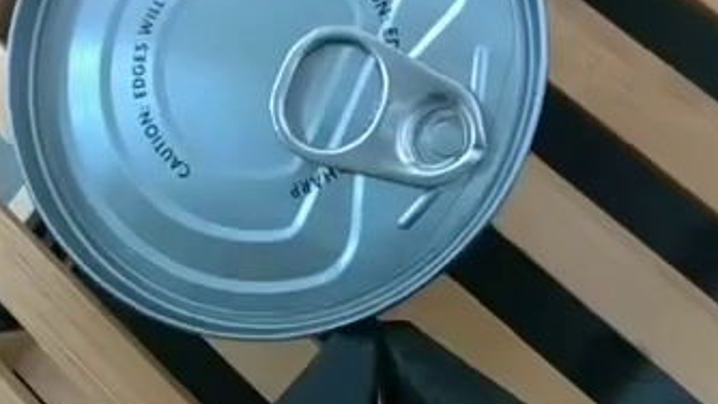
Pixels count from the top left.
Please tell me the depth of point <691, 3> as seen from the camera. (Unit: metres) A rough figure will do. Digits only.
0.13
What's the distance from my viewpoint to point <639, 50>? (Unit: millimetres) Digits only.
128
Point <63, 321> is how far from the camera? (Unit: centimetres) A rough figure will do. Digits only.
14
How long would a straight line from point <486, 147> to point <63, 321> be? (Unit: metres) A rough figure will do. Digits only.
0.10
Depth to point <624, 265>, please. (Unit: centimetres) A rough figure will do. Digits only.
13
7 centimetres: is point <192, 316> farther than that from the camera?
Yes.
